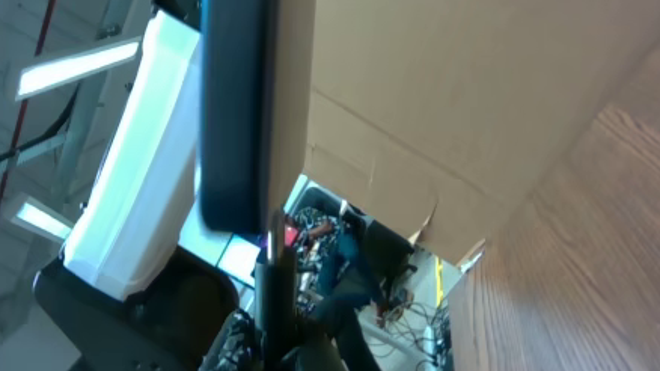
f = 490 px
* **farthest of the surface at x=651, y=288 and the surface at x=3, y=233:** the surface at x=3, y=233
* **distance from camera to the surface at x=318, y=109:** 851 millimeters
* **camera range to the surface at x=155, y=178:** 263 millimeters
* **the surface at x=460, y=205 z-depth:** 878 millimeters
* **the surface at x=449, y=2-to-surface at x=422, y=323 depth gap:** 2287 millimeters
